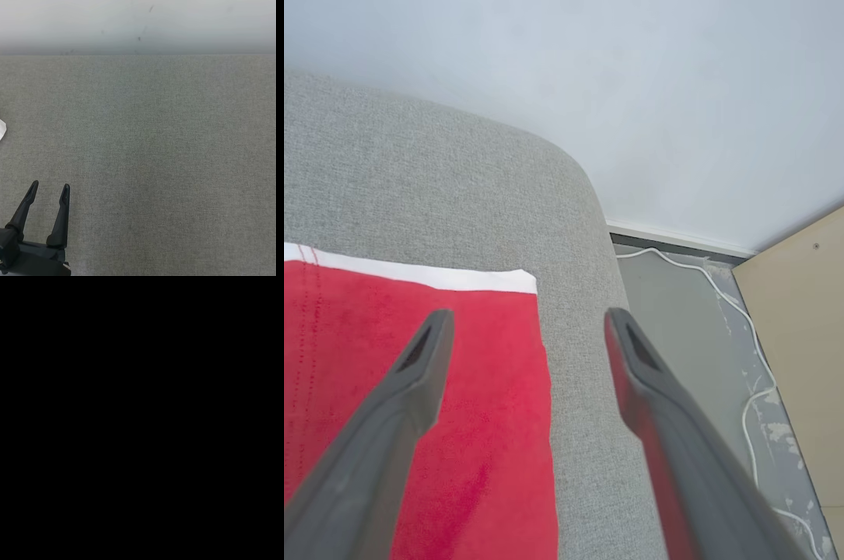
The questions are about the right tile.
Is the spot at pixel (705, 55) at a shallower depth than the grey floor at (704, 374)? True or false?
True.
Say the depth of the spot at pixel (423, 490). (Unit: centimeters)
It's roughly 16.2 centimeters from the lens.
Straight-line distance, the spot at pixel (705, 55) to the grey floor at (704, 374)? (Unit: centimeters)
Somewhere around 60.7 centimeters.
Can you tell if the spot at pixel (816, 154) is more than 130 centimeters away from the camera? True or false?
False.
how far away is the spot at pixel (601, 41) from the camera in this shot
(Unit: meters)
It's roughly 0.428 meters from the lens.
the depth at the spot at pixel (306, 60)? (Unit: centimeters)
Maybe 37.8 centimeters.
